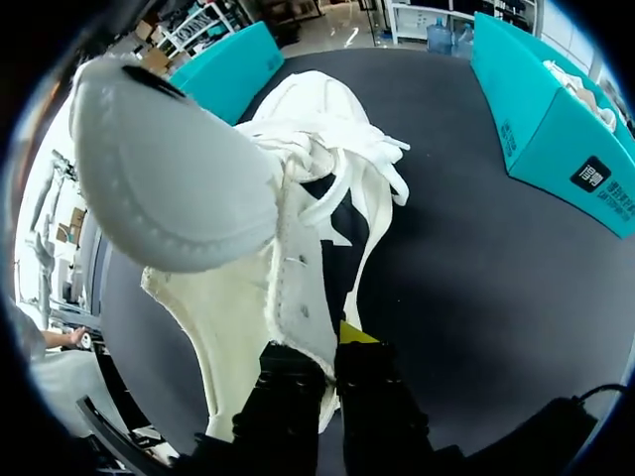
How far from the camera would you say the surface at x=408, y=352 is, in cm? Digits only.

15.8

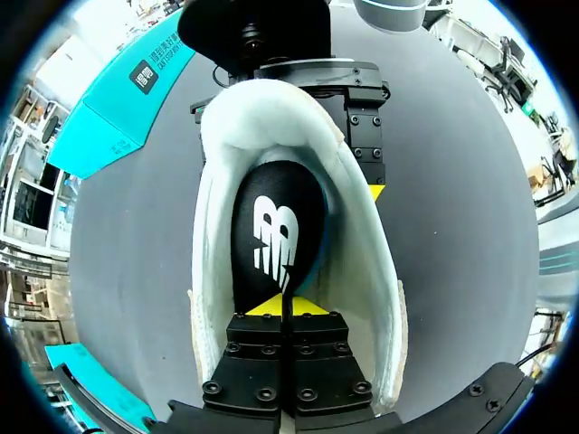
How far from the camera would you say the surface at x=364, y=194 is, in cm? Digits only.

7.4

